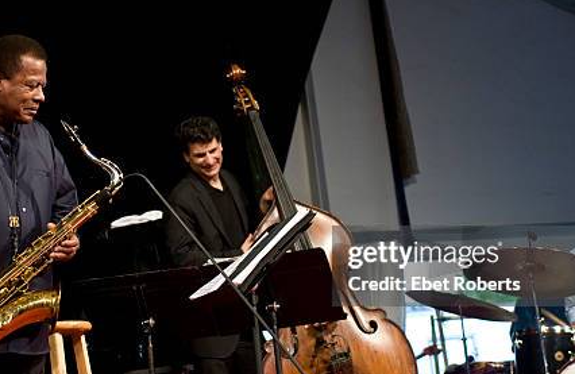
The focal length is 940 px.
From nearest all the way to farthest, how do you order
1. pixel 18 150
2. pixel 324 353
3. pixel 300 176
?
pixel 18 150 < pixel 324 353 < pixel 300 176

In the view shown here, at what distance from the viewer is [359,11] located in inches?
298

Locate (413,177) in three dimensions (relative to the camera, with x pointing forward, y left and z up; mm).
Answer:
(7339, -977, 73)

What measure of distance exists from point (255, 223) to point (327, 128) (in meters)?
2.29

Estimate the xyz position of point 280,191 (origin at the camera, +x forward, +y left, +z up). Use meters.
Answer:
(3.75, 0.03, -0.02)

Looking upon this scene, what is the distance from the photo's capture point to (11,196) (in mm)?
2990

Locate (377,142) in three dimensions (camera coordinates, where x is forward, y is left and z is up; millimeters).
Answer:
(7331, -695, 345)

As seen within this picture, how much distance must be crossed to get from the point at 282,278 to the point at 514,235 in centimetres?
389

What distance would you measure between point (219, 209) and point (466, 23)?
419cm

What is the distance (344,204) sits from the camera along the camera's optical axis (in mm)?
7038

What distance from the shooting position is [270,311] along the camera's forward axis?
290 cm

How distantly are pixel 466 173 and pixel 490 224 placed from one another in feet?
1.50

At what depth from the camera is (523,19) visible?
8178mm

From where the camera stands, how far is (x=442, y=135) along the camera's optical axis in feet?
25.3

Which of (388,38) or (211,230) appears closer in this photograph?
(211,230)

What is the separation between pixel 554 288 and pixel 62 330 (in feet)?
7.67

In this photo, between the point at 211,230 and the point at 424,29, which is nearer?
the point at 211,230

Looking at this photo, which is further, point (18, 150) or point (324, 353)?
point (324, 353)

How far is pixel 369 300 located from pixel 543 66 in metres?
4.29

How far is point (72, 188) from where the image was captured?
3.28 metres

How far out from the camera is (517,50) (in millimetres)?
8132

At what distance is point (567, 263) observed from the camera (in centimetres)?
451

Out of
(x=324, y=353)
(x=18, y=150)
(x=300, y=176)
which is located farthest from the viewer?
(x=300, y=176)
